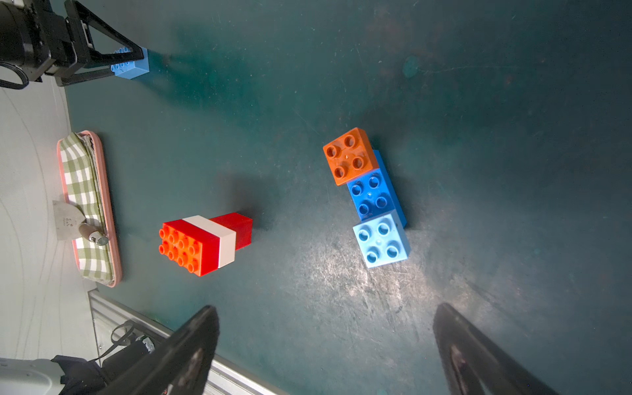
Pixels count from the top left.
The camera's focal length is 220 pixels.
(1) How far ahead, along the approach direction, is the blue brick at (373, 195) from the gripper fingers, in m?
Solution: ~0.102 metres
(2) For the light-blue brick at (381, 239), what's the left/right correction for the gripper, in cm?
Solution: right by 4.6 centimetres
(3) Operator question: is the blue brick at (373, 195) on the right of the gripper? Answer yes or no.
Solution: yes
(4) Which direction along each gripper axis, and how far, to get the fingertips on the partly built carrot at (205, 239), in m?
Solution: left by 0.109 metres / down by 0.042 metres / forward by 0.108 metres
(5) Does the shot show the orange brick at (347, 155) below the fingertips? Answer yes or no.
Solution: no
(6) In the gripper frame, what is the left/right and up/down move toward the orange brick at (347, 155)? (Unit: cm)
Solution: right by 2.2 centimetres / up by 3.7 centimetres
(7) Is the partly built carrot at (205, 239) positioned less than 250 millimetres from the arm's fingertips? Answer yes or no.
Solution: yes
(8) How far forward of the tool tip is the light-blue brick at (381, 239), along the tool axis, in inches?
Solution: ~2.8 inches
